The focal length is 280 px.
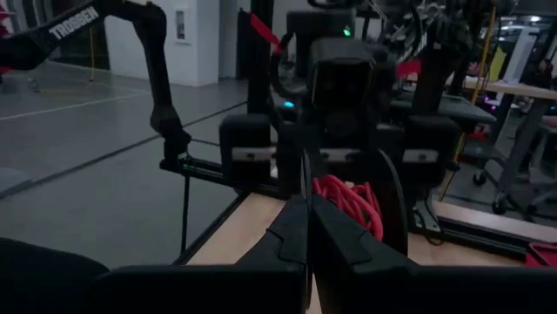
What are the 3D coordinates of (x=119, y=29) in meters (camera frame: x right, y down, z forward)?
(-2.946, -2.356, 5.110)

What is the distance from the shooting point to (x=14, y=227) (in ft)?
5.338

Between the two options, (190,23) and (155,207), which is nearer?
(155,207)

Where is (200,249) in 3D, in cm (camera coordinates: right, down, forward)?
(-14.7, 16.6, 51.5)

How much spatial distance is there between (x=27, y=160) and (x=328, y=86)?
3061 millimetres

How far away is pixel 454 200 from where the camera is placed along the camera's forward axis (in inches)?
96.14

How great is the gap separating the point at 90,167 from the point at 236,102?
2921mm

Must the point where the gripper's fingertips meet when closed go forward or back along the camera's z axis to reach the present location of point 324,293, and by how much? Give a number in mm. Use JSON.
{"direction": "back", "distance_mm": 29}

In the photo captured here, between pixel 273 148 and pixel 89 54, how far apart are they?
655.9cm

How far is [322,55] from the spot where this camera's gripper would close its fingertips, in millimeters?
135

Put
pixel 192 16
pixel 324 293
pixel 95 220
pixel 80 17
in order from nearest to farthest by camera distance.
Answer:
pixel 324 293, pixel 80 17, pixel 95 220, pixel 192 16

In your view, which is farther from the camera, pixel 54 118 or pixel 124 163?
pixel 54 118

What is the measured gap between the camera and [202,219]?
1.839 m

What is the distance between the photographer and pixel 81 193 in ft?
6.598

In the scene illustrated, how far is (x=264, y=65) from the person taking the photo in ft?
1.991

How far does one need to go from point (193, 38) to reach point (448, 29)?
565.2 cm

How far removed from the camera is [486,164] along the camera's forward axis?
2901 millimetres

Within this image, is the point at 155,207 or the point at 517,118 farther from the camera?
the point at 517,118

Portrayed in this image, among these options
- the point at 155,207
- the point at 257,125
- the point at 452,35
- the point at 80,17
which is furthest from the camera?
the point at 155,207

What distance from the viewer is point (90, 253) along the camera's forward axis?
1.511 meters

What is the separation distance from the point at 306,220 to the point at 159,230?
6.151ft

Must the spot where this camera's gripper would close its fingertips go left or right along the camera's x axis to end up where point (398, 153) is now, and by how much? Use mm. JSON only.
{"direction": "right", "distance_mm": 76}

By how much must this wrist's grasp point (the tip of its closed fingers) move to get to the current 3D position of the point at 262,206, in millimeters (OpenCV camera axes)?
(-54, 93, 557)

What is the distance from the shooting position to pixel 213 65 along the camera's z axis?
5.908 meters

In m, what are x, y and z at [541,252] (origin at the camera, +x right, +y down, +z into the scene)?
(0.498, 0.179, 0.536)

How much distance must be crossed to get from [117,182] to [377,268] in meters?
2.498

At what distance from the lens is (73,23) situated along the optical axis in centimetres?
49.3
